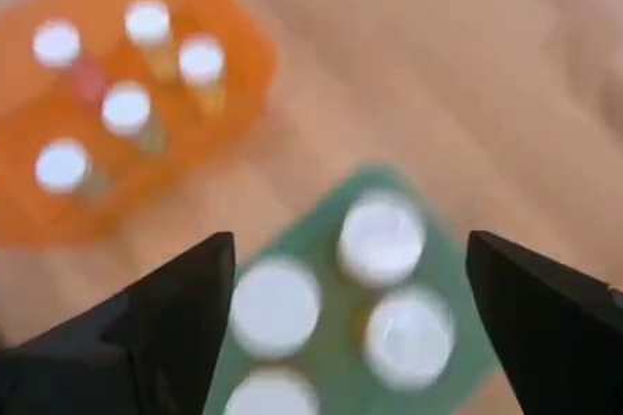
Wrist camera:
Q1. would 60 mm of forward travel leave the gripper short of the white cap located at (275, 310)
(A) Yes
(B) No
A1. A

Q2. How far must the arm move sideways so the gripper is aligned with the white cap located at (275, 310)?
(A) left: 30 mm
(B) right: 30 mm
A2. A

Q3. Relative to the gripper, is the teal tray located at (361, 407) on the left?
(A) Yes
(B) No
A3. B

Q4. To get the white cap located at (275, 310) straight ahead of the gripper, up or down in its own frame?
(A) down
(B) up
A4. A

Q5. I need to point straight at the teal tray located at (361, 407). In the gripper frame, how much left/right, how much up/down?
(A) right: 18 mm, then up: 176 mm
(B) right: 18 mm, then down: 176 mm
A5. B

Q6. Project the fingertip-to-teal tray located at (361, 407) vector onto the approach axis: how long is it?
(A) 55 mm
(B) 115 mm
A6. B

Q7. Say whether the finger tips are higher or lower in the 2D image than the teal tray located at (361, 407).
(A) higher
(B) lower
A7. A

